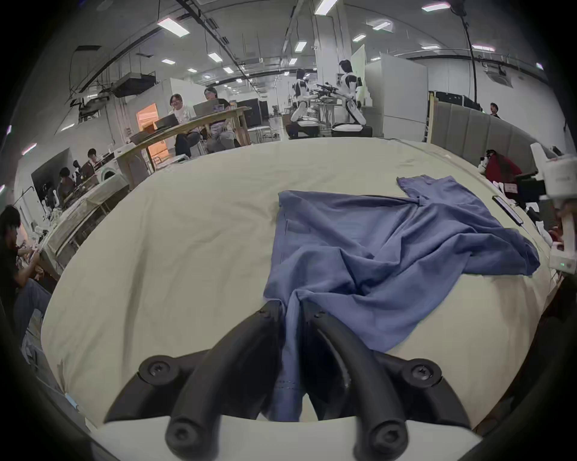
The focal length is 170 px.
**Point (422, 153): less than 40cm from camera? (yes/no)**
no

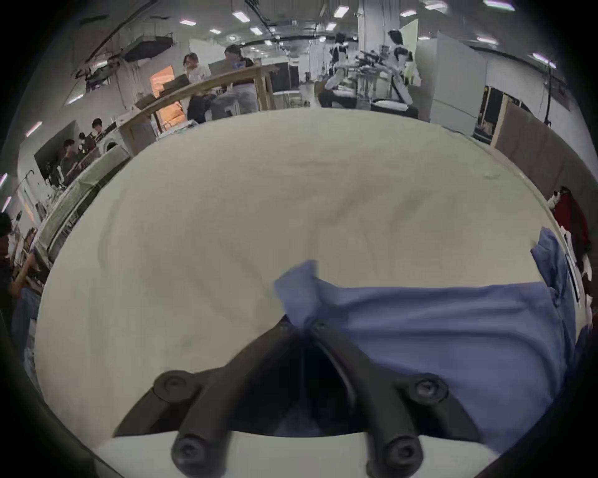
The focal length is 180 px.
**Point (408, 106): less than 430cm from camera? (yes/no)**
yes

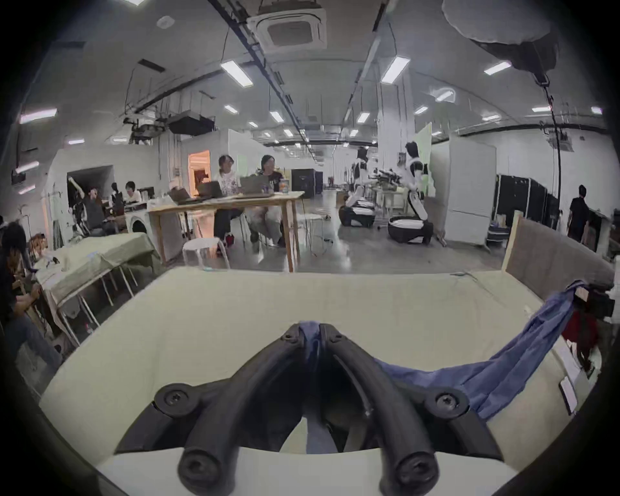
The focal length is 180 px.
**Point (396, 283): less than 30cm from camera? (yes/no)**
no

